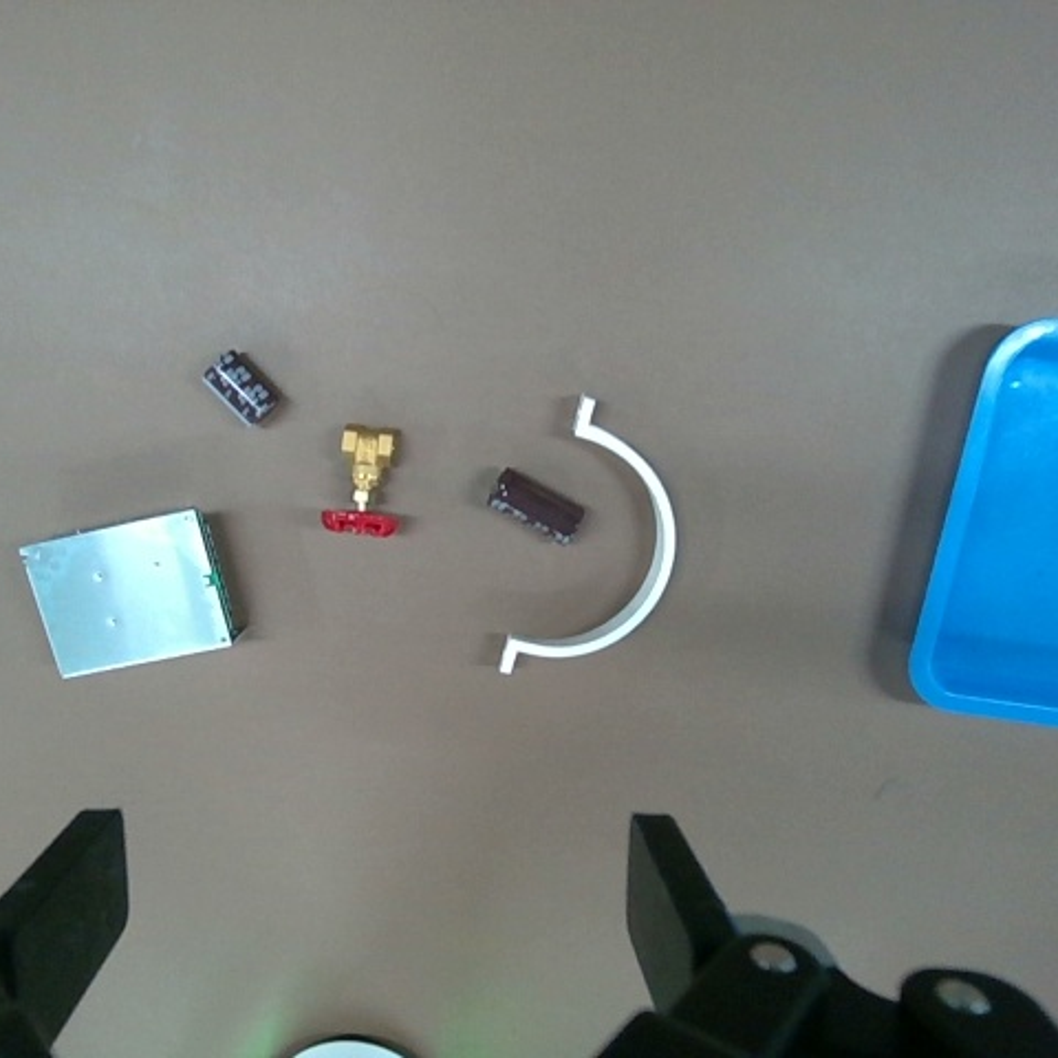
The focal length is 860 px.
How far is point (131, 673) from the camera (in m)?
0.642
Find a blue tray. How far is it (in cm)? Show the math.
Position in the image: (1023, 627)
Opposite edges: (1019, 329), (1019, 719)
Size in pixels = 719 − 329 = 390 px
Real size ≈ 26.0 cm
Depth = focal length × real size / size in pixels = 860 × 26.0 / 390 = 57.3 cm
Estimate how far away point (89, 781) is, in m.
0.663
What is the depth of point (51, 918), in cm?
12.2
